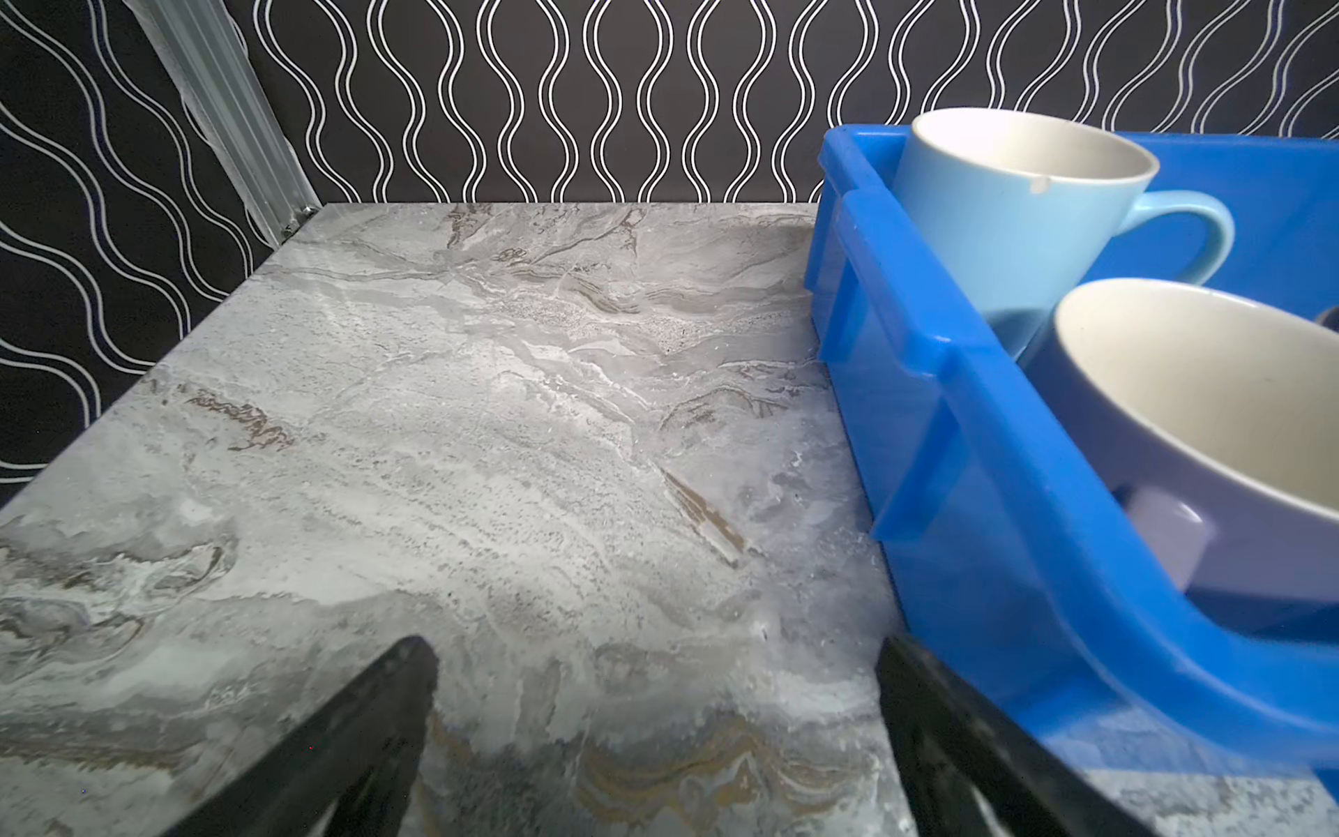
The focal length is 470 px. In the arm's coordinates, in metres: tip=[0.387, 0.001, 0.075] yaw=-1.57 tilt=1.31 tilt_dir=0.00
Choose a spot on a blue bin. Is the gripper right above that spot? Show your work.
Blue bin: pixel (997, 475)
Where the gripper would land: (657, 756)
Error right in the picture ~ 0.071 m
Error up in the picture ~ 0.024 m
Picture right, in the arm's axes = (cos(yaw), sin(yaw)) = (cos(-1.57), sin(-1.57)) = (0.001, -1.000)
Picture up, in the arm's axes = (-sin(yaw), cos(yaw)) = (1.000, 0.001)
Move = error right * picture right + error up * picture up = 0.071 * (0.001, -1.000) + 0.024 * (1.000, 0.001) = (0.024, -0.071) m
Goal = tip + move = (0.387, 0.001) + (0.024, -0.071) = (0.411, -0.070) m
Distance to move = sqrt(0.024**2 + (-0.071)**2) = 0.075 m
Lined up (within 0.02 m)? 0.075 >= 0.02, so no
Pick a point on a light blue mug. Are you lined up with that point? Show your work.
Light blue mug: pixel (1020, 190)
Where the gripper would land: (657, 756)
Error right in the picture ~ 0.124 m
Error up in the picture ~ 0.122 m
Picture right, in the arm's axes = (cos(yaw), sin(yaw)) = (cos(-1.57), sin(-1.57)) = (0.001, -1.000)
Picture up, in the arm's axes = (-sin(yaw), cos(yaw)) = (1.000, 0.001)
Move = error right * picture right + error up * picture up = 0.124 * (0.001, -1.000) + 0.122 * (1.000, 0.001) = (0.122, -0.124) m
Goal = tip + move = (0.387, 0.001) + (0.122, -0.124) = (0.509, -0.123) m
Distance to move = sqrt(0.122**2 + (-0.124)**2) = 0.174 m
Lined up (within 0.02 m)? 0.174 >= 0.02, so no
